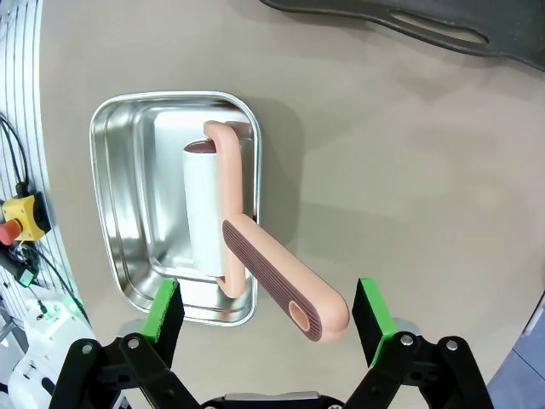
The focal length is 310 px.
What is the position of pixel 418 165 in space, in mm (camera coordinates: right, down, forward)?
(120, -37, 235)

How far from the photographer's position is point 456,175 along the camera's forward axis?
23.3 cm

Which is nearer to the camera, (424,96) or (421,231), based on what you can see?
(424,96)

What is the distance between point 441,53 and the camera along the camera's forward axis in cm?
19.7

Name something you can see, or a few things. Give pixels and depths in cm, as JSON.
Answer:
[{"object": "pink roller handle", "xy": [272, 273], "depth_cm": 15.0}]

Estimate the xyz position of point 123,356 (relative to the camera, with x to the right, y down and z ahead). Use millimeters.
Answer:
(-52, 51, 92)

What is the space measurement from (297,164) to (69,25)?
26.0cm

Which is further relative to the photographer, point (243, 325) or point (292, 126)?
point (243, 325)

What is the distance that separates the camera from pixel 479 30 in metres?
0.18

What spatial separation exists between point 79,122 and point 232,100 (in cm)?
17.8

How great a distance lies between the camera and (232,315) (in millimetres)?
248

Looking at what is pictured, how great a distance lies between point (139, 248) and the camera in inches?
10.66

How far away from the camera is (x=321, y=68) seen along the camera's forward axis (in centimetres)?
21.5

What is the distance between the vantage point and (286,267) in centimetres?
14.4

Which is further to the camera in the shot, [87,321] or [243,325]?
[87,321]

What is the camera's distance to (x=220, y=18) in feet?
0.68

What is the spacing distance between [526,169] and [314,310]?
0.26 metres

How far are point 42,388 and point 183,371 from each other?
34.8 centimetres
